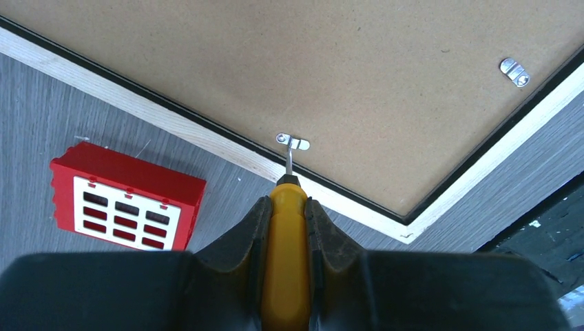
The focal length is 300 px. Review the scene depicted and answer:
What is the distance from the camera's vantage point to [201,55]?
178mm

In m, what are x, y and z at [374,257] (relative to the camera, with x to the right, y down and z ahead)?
(0.010, 0.010, 0.035)

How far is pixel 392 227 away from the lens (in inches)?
9.11

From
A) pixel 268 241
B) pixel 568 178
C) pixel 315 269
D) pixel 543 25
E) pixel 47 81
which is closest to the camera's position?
pixel 315 269

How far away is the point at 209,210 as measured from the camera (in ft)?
0.831

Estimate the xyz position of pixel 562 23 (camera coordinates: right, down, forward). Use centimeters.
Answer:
(14.7, -7.8, 16.1)

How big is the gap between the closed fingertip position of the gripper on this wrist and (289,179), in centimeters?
1.2

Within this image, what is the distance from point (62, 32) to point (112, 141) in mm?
76

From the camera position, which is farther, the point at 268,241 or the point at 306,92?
the point at 306,92

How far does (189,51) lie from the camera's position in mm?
177

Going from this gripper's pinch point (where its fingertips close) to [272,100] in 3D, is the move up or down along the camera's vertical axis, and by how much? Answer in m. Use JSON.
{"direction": "up", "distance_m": 0.061}

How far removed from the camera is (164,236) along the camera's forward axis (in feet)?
0.743

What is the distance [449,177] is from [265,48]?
0.155 m

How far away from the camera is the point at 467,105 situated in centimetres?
18.8

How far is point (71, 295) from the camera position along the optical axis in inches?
1.21

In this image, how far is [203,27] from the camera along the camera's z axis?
6.66 inches

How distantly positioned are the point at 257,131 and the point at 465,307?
0.182m

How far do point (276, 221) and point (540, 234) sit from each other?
261mm

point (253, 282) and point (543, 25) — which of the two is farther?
point (543, 25)

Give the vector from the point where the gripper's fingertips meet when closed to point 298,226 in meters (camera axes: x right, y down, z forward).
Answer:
(0.005, 0.005, -0.036)

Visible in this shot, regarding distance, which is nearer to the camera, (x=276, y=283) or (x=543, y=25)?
(x=276, y=283)

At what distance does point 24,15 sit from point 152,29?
75 mm

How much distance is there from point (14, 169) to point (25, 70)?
0.303 feet

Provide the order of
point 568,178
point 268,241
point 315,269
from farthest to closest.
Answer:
1. point 568,178
2. point 268,241
3. point 315,269

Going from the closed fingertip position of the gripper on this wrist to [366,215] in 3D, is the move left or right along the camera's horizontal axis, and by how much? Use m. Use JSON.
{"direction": "right", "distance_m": 0.060}

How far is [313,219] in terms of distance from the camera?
109 millimetres

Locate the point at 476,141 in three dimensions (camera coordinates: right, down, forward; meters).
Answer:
(0.126, -0.017, 0.201)
